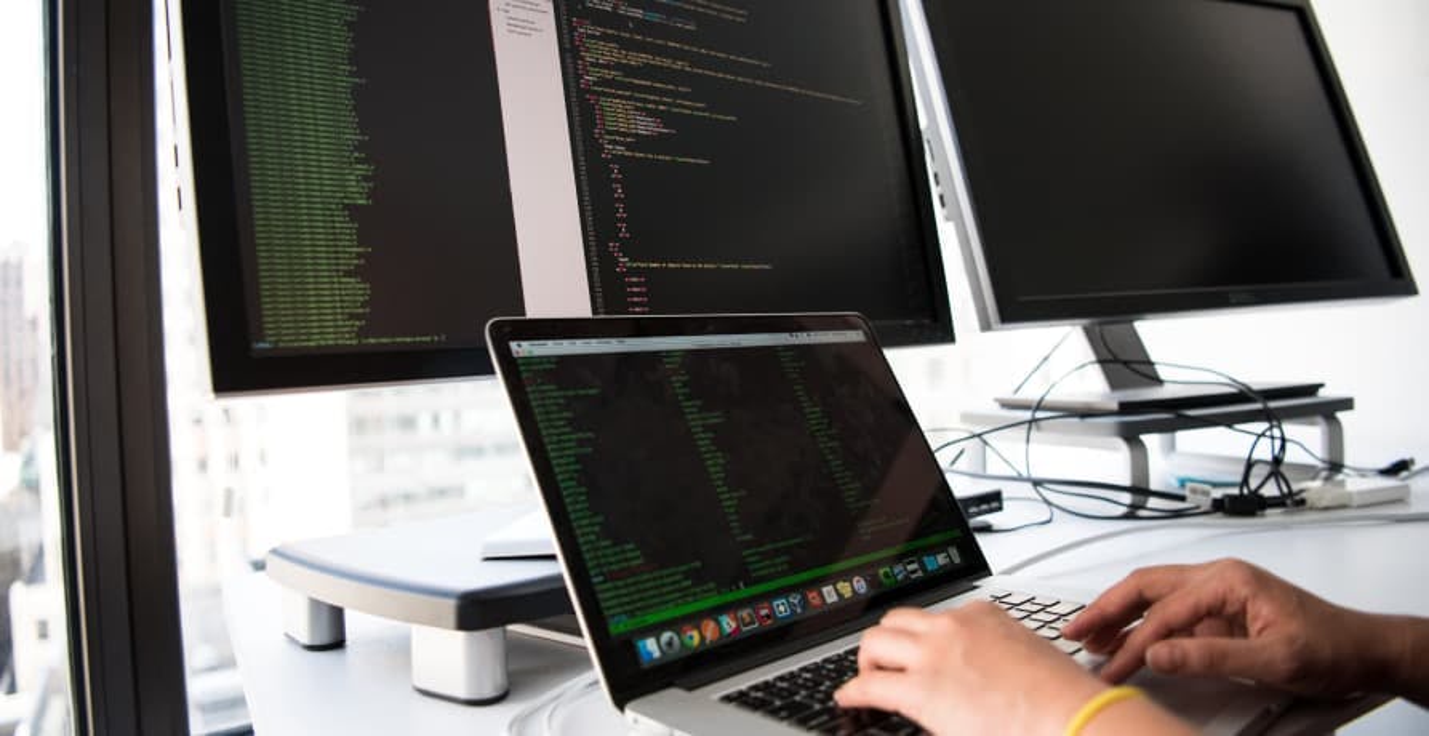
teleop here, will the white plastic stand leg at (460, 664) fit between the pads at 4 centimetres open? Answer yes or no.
No
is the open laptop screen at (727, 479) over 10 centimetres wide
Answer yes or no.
Yes
